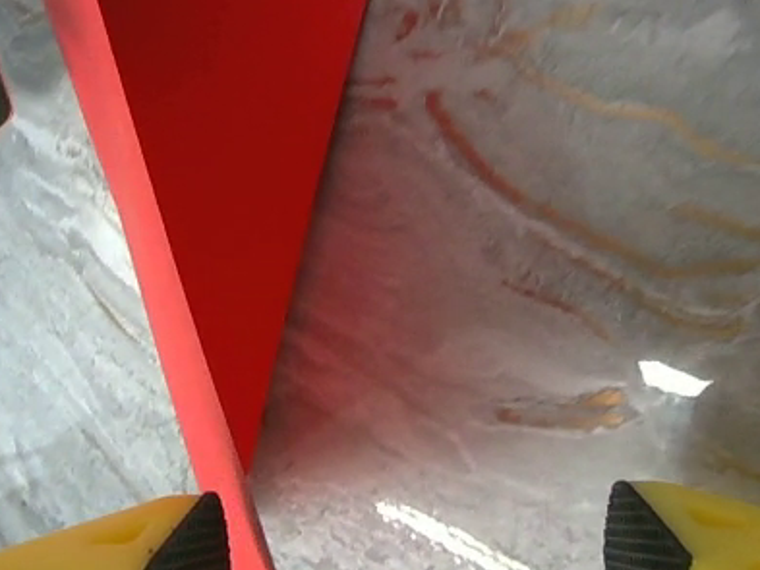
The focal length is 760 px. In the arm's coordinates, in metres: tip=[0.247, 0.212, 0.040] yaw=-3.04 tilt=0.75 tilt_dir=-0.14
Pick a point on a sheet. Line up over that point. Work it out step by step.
Sheet: at (204, 24)
Where the gripper would land: (540, 431)
Offset right in the picture ≈ -0.043 m
Offset up in the picture ≈ 0.060 m
Picture right, in the arm's axes = (cos(yaw), sin(yaw)) = (cos(-3.04), sin(-3.04)) = (-0.995, -0.101)
Picture up, in the arm's axes = (-sin(yaw), cos(yaw)) = (0.101, -0.995)
Move = offset right × picture right + offset up × picture up = -0.043 × (-0.995, -0.101) + 0.060 × (0.101, -0.995) = (0.049, -0.055) m
Target = tip + move = (0.247, 0.212) + (0.049, -0.055) = (0.296, 0.157) m
Distance to move = √(0.049² + (-0.055)²) = 0.074 m
Lined up already (within 0.02 m)? 0.074 ≥ 0.02, so no
